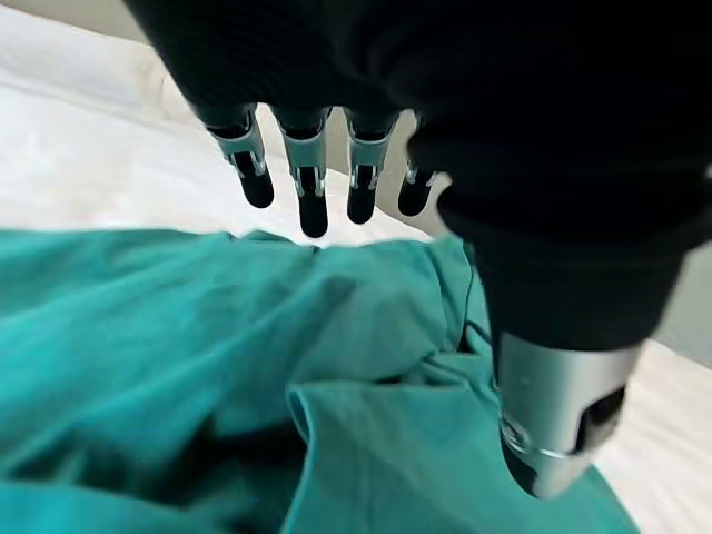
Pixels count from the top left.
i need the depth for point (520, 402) roughly 3.2 in
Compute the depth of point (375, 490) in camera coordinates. roughly 6.5 in
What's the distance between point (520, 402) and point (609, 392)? roughly 0.7 in
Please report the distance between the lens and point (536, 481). roughly 3.5 in
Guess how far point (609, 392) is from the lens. roughly 2.9 in
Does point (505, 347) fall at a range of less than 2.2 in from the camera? no
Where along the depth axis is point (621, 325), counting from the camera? roughly 2.5 in
